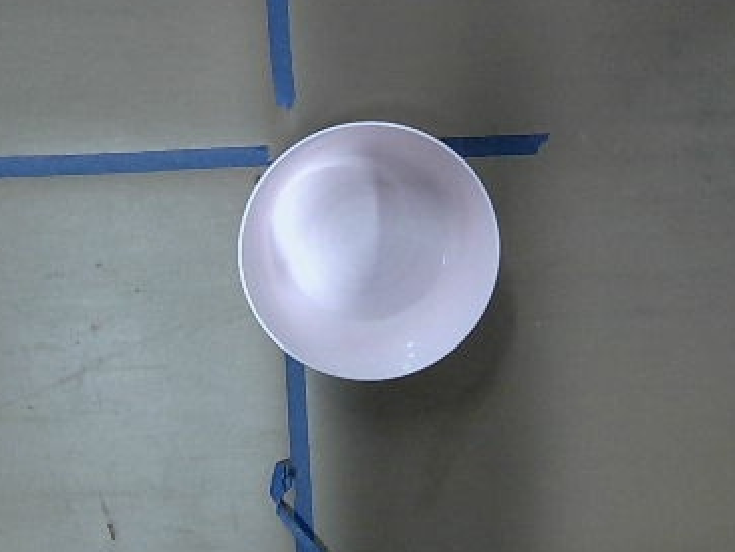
From the viewpoint of this photo, point column 315, row 411 is 0.48 m away.
The camera is separated from point column 655, row 188 by 0.47 m.
A straight line from point column 530, row 240 to point column 721, row 355 would be 0.12 m long.
Point column 661, row 482 appears at a camera distance of 0.50 m.
The range from the camera to point column 530, row 240 is 0.47 m.
The z-distance from the camera to point column 188, row 311 is 0.47 m.
From where the picture was taken, point column 641, row 91 is about 0.46 m away.
The camera sees point column 721, row 355 at a depth of 0.49 m.
